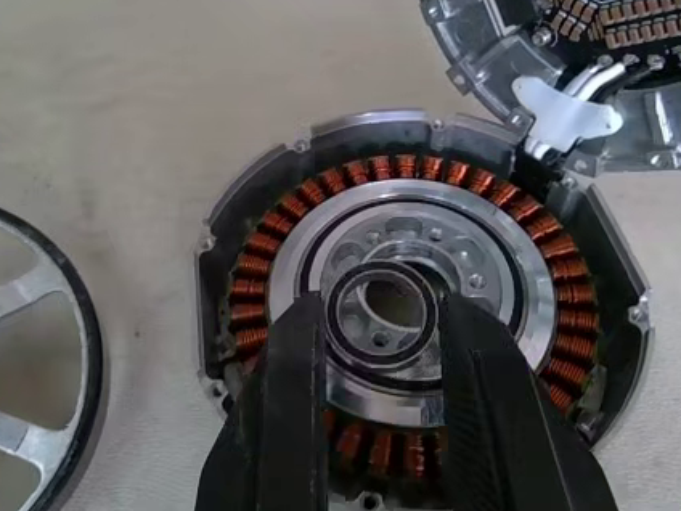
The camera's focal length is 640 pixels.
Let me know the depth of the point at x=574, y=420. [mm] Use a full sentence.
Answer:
The camera sees the point at x=574, y=420 at a depth of 121 millimetres.
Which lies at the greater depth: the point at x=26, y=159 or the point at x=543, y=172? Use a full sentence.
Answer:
Of the point at x=26, y=159 and the point at x=543, y=172, the more distant from the viewpoint is the point at x=26, y=159.
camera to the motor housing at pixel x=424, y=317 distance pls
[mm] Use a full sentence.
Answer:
The range from the camera to the motor housing at pixel x=424, y=317 is 129 millimetres.
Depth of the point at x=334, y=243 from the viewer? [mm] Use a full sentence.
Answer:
The z-distance from the camera to the point at x=334, y=243 is 140 millimetres.
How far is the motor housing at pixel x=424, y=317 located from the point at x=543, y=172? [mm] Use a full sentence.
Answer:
Measured in 3D, the distance from the motor housing at pixel x=424, y=317 to the point at x=543, y=172 is 47 millimetres.
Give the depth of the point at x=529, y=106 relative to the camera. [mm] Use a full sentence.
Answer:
Along the camera's viewing axis, the point at x=529, y=106 is 139 millimetres out.
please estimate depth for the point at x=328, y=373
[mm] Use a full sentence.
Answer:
Looking through the camera, the point at x=328, y=373 is about 123 millimetres away.
